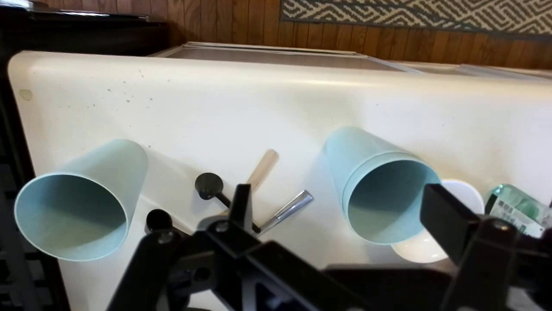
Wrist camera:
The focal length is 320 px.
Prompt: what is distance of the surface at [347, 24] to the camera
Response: 1279 millimeters

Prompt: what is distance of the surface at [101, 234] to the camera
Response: 319 millimeters

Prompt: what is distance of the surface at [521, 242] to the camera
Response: 112 millimeters

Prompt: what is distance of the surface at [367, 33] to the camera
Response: 1302 millimeters

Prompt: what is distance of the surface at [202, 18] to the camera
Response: 1212 millimeters

